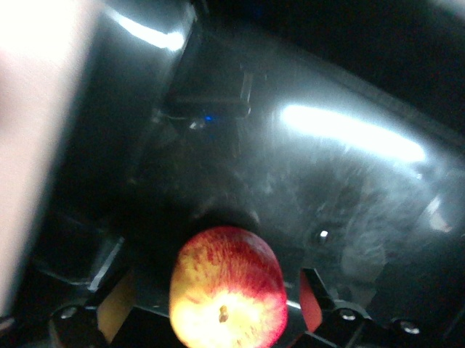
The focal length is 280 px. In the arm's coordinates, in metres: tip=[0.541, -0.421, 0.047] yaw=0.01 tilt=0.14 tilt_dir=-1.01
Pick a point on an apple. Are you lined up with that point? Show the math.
Apple: pixel (228, 297)
Spot straight below the gripper: (217, 283)
Offset right in the image ~ 0.006 m
Offset up in the image ~ 0.004 m
Image right, in the arm's axes = (cos(yaw), sin(yaw)) = (cos(0.01), sin(0.01)) = (1.000, 0.010)
Image up, in the arm's axes = (-sin(yaw), cos(yaw)) = (-0.010, 1.000)
Move = offset right * image right + offset up * image up = 0.006 * (1.000, 0.010) + 0.004 * (-0.010, 1.000) = (0.006, 0.004) m
Target = tip + move = (0.541, -0.421) + (0.006, 0.004) = (0.547, -0.417) m
Distance to move = sqrt(0.006**2 + 0.004**2) = 0.007 m
Lined up (within 0.02 m)? 0.007 < 0.02, so yes
